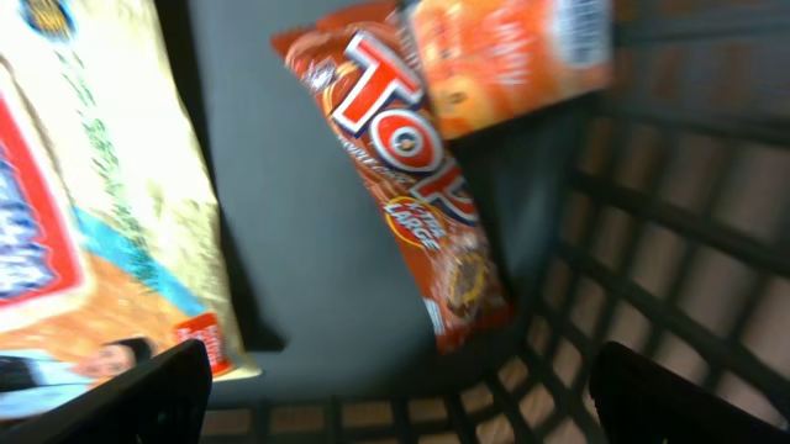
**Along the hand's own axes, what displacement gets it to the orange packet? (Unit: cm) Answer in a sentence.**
I'd say 4.3 centimetres to the right, 6.2 centimetres up and 9.7 centimetres forward.

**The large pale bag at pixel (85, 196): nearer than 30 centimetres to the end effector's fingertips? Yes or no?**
Yes

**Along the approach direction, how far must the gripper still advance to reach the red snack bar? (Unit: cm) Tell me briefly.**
10.2 centimetres along the approach axis.

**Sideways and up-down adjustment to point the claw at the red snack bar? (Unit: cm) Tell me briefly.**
Slide 0.5 centimetres to the right and 0.6 centimetres up.

